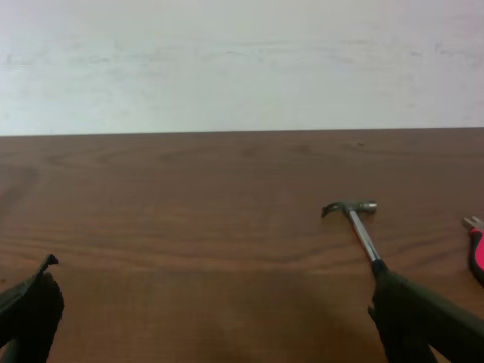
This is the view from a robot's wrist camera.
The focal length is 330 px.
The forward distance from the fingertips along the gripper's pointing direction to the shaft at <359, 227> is 23.6cm.
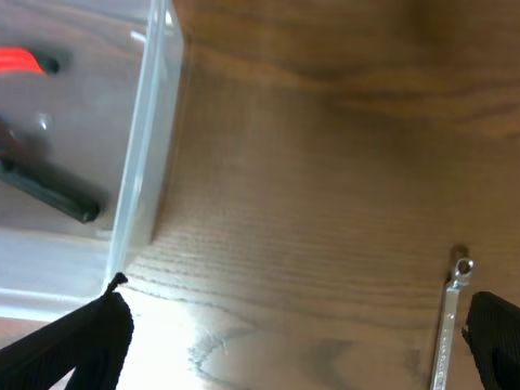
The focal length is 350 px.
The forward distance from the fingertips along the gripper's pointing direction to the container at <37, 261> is 13.0cm.
